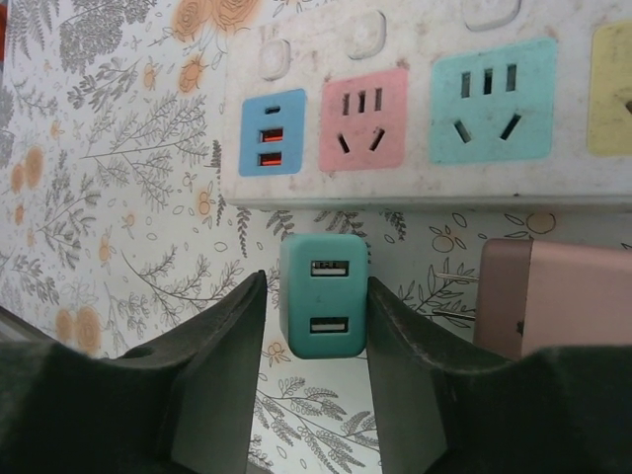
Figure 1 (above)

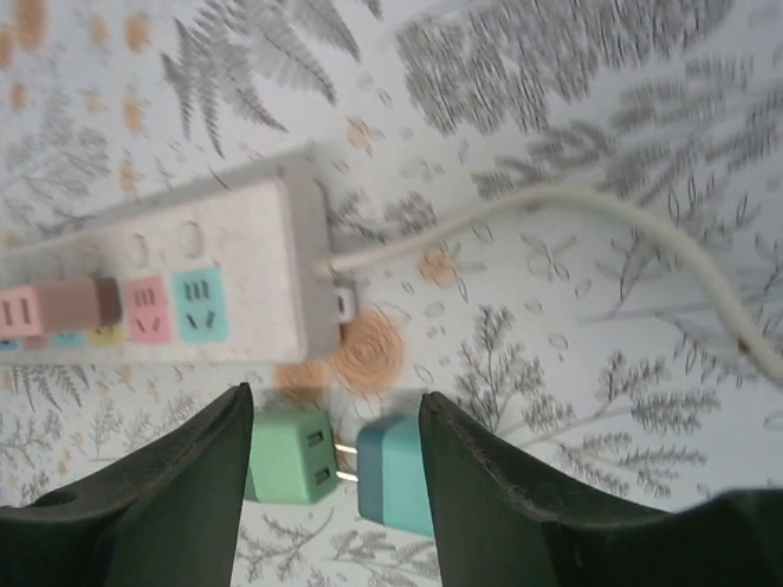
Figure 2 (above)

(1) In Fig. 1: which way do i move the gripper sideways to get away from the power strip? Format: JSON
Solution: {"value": "left"}
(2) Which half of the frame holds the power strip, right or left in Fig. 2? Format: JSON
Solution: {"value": "left"}
